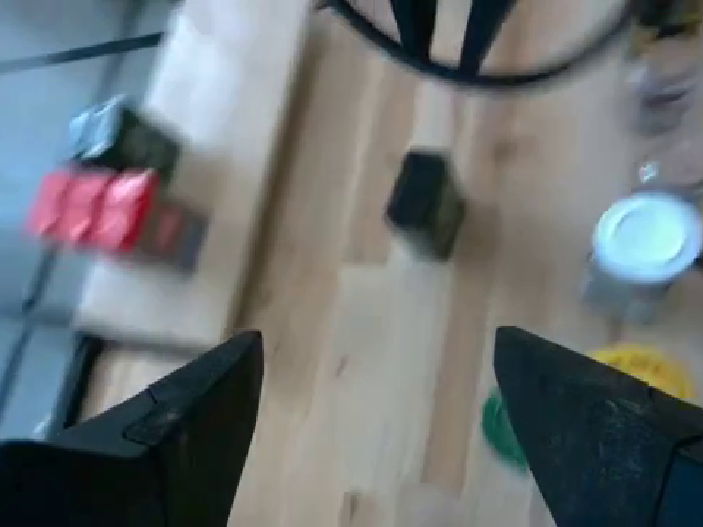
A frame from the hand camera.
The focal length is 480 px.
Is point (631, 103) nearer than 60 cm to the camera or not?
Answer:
yes
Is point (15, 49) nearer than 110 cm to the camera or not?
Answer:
no
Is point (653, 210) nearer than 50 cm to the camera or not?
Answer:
yes
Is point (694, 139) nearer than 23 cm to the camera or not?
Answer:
no
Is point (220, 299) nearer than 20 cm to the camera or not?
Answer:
no
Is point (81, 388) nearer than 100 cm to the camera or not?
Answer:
yes
